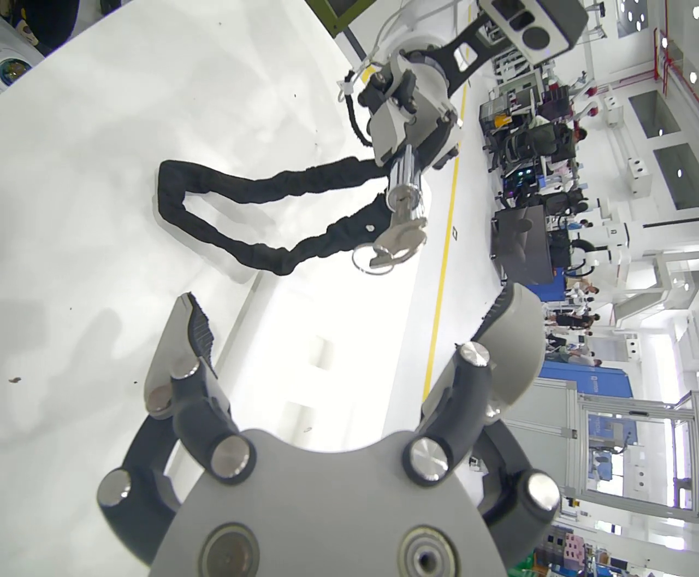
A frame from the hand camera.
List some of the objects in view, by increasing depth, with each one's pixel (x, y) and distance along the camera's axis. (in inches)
- black office chair: [572, 202], 139.1 in
- blue partition panel: [603, 381], 147.4 in
- black office chair: [525, 145], 148.6 in
- blue partition panel: [554, 292], 157.3 in

